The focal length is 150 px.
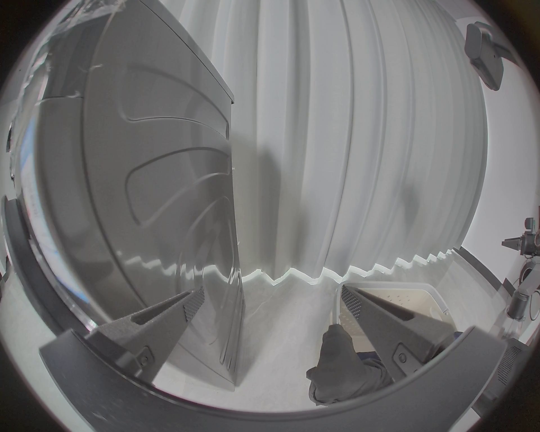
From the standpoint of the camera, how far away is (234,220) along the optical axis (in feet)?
1.411

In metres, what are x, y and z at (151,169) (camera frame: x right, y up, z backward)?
(-0.099, 0.039, -0.099)

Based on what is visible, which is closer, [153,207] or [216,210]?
[153,207]

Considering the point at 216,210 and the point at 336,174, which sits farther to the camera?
the point at 336,174

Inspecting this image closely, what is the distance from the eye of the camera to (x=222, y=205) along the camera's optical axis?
31.2 cm

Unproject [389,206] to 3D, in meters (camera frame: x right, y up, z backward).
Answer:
(0.625, 0.045, -0.633)

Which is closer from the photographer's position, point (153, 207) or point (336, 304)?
point (153, 207)

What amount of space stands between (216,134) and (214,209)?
0.466 ft

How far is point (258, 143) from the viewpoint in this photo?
0.567 metres

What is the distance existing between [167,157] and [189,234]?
0.095 metres

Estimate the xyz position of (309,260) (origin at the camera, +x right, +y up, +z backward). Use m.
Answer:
(0.221, -0.250, -0.767)

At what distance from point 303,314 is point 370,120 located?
91.6 centimetres

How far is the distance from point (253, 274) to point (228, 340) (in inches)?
20.30

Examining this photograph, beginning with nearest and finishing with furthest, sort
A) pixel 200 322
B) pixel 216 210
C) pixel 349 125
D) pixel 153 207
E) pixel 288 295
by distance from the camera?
pixel 153 207
pixel 200 322
pixel 216 210
pixel 349 125
pixel 288 295

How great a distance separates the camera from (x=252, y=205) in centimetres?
66.3

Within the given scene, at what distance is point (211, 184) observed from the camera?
245mm

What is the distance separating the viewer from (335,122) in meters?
0.477

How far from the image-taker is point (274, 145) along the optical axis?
520 mm

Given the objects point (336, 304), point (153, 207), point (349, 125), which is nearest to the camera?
point (153, 207)

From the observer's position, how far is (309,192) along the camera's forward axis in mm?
651

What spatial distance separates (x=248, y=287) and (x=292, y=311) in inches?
10.52

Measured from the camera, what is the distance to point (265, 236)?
0.706m

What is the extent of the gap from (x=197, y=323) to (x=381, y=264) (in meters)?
1.116
